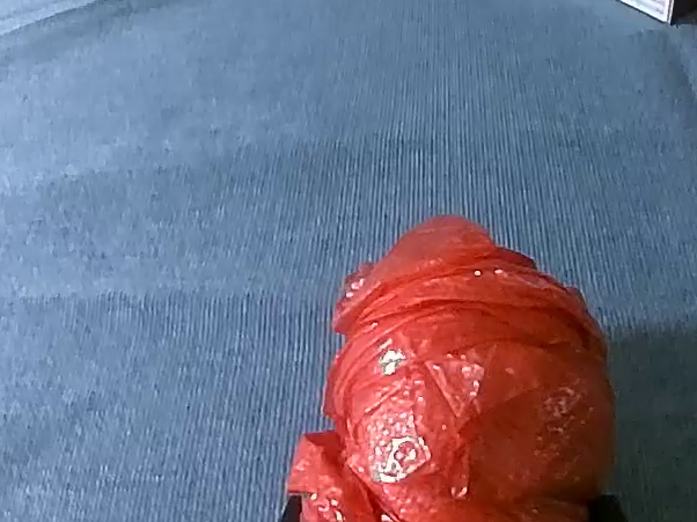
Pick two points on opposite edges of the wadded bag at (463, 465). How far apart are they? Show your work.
True size ≈ 4.7 cm
Edges: (298, 447), (604, 482)
Size in the image = √((604 − 298)² + (482 − 447)²) = 308 px
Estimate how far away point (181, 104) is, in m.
0.228
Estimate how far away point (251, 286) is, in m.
0.177
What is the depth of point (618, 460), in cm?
14.5
